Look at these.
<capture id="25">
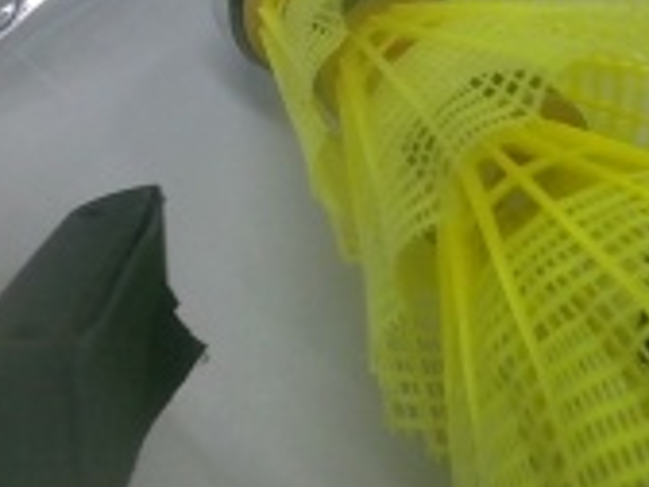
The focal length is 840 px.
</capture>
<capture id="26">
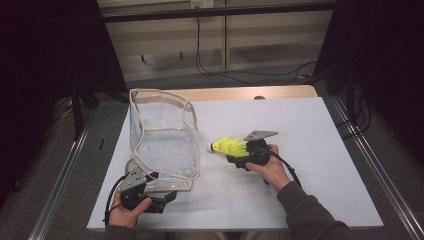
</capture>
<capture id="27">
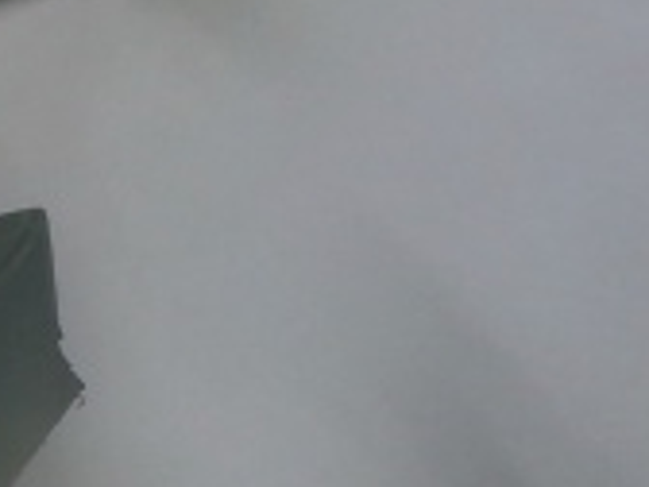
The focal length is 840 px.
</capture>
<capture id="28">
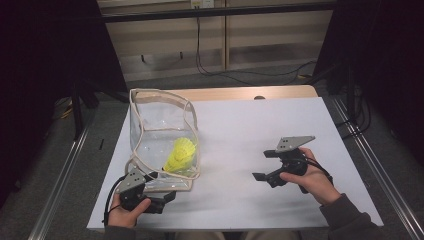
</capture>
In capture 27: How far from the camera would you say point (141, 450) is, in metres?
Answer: It's about 0.179 m away.
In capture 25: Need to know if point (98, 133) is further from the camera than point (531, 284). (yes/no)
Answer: yes
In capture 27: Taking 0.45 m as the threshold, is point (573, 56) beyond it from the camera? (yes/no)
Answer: no
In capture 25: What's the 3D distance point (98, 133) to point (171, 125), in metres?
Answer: About 0.016 m.
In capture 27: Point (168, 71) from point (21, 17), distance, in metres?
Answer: ~0.059 m
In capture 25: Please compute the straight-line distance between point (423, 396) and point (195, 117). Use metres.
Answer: About 0.093 m, straight-line.
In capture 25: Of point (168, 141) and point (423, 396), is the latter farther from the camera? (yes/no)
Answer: no
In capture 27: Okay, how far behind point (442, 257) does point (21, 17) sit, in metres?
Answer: 0.066 m, approximately.
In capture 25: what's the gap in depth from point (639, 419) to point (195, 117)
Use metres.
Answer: Point (195, 117) is farther by 0.100 m.
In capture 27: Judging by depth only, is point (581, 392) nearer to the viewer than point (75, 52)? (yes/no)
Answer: yes
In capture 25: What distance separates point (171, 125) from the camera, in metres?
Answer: It's 0.171 m away.
